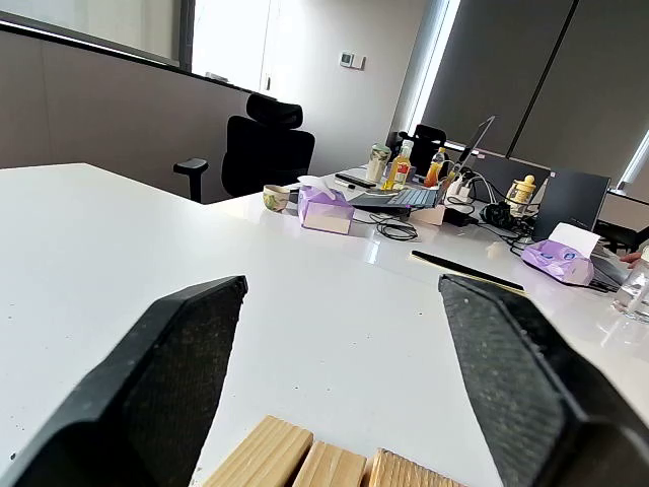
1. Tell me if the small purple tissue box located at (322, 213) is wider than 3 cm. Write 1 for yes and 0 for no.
1
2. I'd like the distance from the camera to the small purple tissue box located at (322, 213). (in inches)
23.2 in or so.
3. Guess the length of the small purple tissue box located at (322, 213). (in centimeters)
It's 10.9 cm long.
